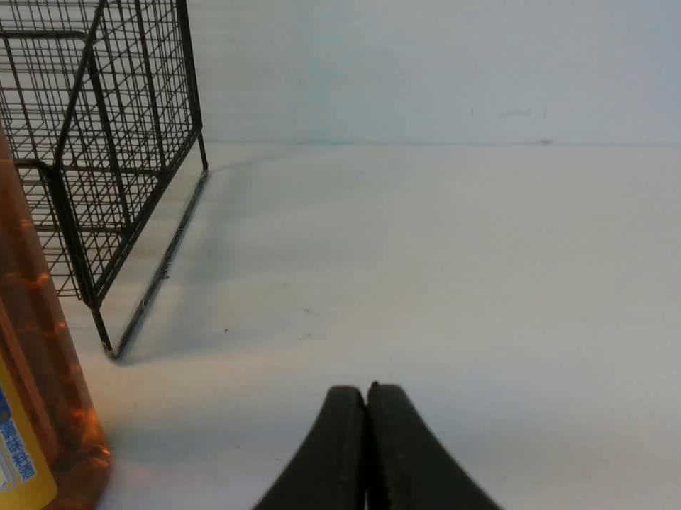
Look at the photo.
What's the z-distance of the spot at (x=54, y=413) from the camera? Round it.
0.23 meters

how far away is the spot at (x=434, y=67) from the camera in this shot
Round it.
0.54 meters

Out of the spot at (x=559, y=84) and the spot at (x=482, y=348), which one is the farther away?
The spot at (x=559, y=84)

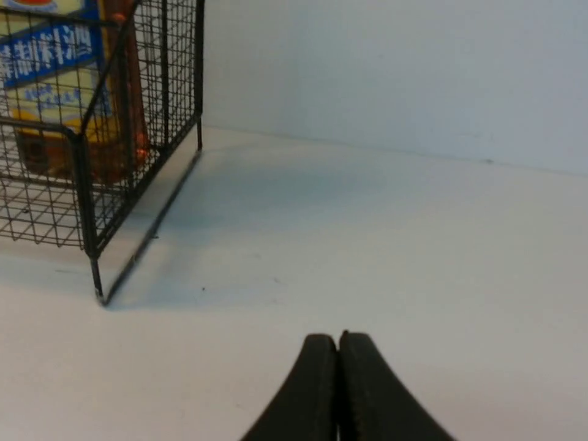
What's the z-distance of the spot at (x=445, y=234) from the camera? Round it.
0.45 meters

how far away is the spot at (x=57, y=108) from the camera in this shot
Round it.
0.37 meters

Out of the spot at (x=288, y=258) and the spot at (x=496, y=92), which one is the farther away?
The spot at (x=496, y=92)

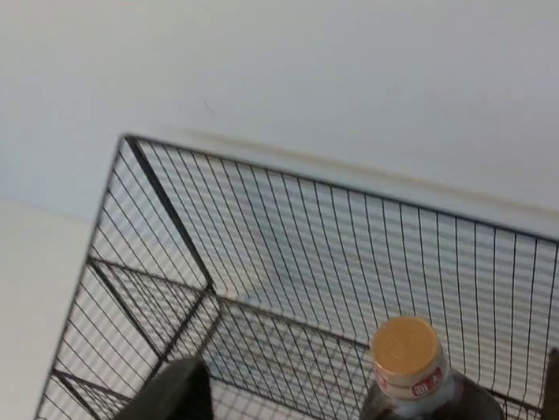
What's the z-distance of the spot at (x=476, y=235) from the camera? Round it.
0.54 meters

how far away is the spot at (x=385, y=396) from the camera in this shot
Round it.
0.38 meters

Out of the spot at (x=545, y=229) and the spot at (x=196, y=317), which one is the farther away?
The spot at (x=196, y=317)

